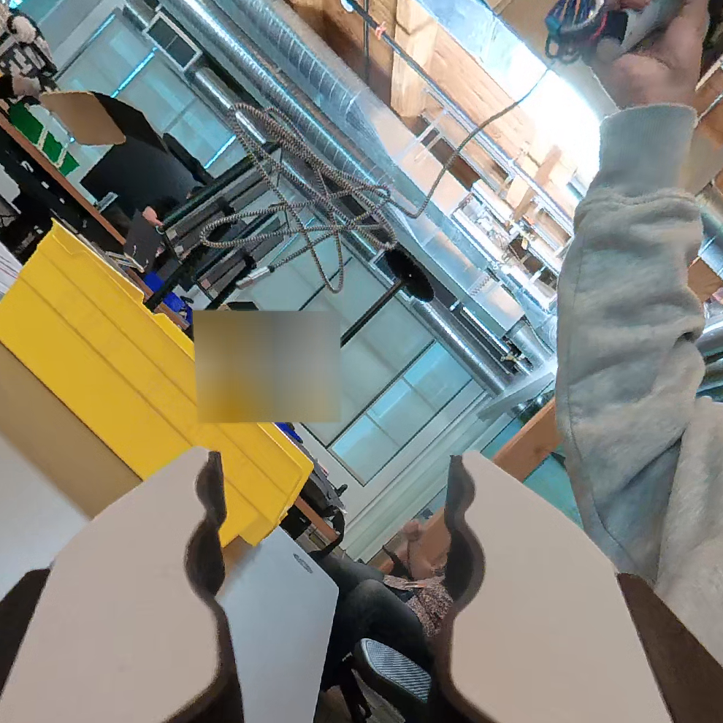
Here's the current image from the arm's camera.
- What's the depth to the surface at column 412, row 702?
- 19.3 inches.
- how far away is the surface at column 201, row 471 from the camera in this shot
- 4.4 inches.
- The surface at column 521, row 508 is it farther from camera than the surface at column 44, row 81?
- No.
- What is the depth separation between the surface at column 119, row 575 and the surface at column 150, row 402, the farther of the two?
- 15.4 inches.
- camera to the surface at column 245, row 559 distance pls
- 20.2 inches.
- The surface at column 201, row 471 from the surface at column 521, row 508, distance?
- 2.4 inches.
